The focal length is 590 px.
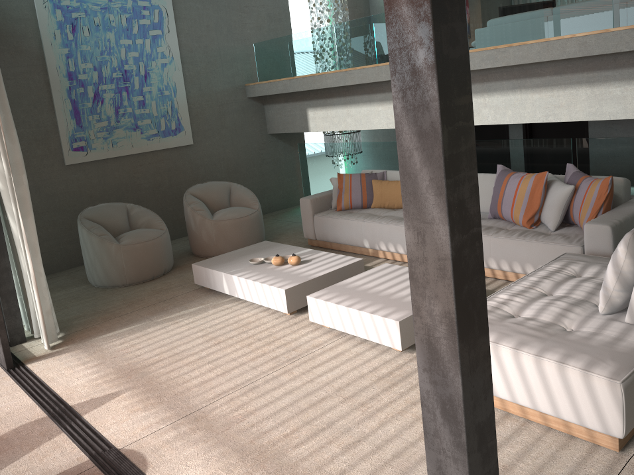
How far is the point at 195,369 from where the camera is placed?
4027 millimetres

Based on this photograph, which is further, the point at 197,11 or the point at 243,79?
the point at 243,79

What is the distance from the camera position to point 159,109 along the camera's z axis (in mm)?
7536

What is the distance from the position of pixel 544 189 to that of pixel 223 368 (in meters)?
2.99

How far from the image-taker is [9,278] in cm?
474

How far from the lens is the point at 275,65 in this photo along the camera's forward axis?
26.6 ft

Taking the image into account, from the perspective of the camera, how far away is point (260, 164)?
876cm

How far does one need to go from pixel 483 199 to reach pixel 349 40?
2.69 meters

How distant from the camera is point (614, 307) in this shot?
3.16 metres

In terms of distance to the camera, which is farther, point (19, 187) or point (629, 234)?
point (19, 187)

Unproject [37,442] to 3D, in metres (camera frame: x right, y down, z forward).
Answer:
(-1.58, 1.15, 3.42)

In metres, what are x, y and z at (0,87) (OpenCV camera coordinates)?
(-2.34, -1.11, 4.25)

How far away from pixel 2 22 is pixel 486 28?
16.9 feet

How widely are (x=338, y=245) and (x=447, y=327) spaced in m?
5.10

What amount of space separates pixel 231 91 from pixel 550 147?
4415 mm

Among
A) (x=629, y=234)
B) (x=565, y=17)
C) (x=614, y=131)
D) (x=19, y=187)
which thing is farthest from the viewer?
(x=614, y=131)

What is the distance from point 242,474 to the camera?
2882 millimetres

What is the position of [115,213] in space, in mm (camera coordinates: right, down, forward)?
(-2224, -265, 6446)

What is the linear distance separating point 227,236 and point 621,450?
15.5 ft

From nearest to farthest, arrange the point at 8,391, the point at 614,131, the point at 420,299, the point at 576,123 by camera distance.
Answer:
1. the point at 420,299
2. the point at 8,391
3. the point at 614,131
4. the point at 576,123

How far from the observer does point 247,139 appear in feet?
28.0

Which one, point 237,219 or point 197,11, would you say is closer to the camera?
point 237,219

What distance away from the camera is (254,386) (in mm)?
3707
